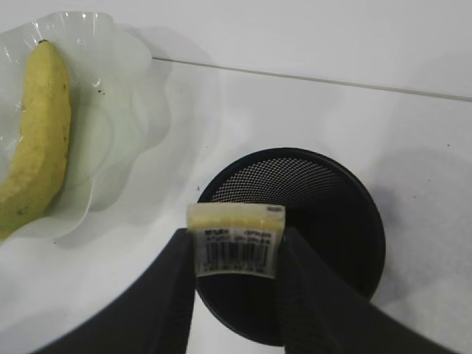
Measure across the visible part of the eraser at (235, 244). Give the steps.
Physical size ≈ 2.4 cm
Opposite edges: (235, 273), (236, 202)
Size in pixels = sqrt((236 - 235)^2 + (273 - 202)^2) = 71 px
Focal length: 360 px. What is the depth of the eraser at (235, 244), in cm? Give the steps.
Depth = focal length * physical size / size in pixels = 360 * 2.4 / 71 = 12.2 cm
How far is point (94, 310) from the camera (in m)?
0.271
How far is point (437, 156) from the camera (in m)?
0.252
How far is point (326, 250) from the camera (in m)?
0.238
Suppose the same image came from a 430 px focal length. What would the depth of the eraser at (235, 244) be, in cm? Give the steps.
Depth = focal length * physical size / size in pixels = 430 * 2.4 / 71 = 14.5 cm
